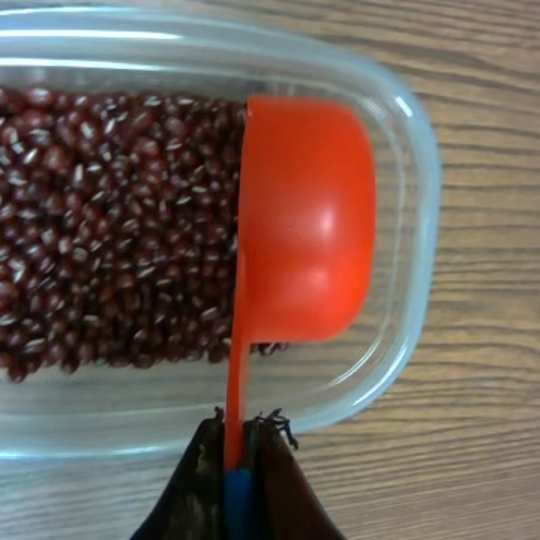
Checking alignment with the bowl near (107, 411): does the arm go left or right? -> Left
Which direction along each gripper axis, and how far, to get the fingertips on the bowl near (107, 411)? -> 6.4 cm left; 7.6 cm down; 9.7 cm forward
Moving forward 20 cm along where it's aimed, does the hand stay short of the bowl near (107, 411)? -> No
